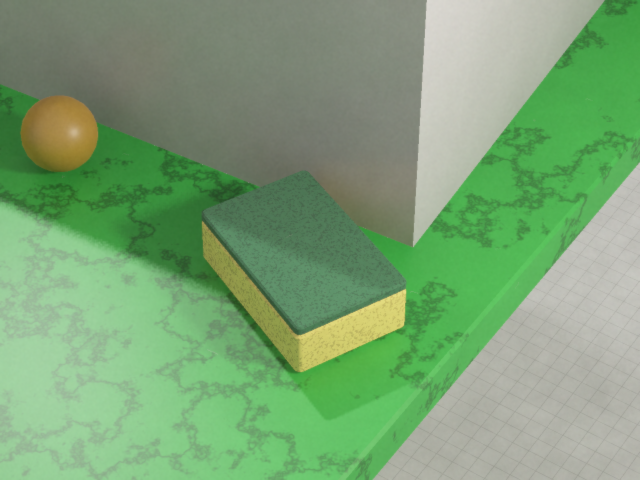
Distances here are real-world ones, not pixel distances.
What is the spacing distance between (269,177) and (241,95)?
54mm

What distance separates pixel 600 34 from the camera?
3.663ft

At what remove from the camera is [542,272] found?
99.8 centimetres

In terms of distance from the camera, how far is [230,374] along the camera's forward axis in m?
0.912

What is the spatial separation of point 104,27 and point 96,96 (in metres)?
0.054

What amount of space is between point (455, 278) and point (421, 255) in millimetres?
25

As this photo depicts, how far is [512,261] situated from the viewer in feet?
3.188

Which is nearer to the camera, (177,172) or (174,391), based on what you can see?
(174,391)

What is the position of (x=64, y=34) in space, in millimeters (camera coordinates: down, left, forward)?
(-116, 144, 1020)

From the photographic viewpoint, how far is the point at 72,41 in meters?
1.020

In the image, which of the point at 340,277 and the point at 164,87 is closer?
the point at 340,277

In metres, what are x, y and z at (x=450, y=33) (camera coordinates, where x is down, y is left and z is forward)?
(-0.104, -0.066, 0.911)

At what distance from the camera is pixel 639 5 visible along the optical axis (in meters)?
1.138

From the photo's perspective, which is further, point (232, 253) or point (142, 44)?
point (142, 44)

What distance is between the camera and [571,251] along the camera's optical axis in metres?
2.039

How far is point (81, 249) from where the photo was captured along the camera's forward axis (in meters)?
0.977

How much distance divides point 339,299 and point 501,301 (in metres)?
0.102
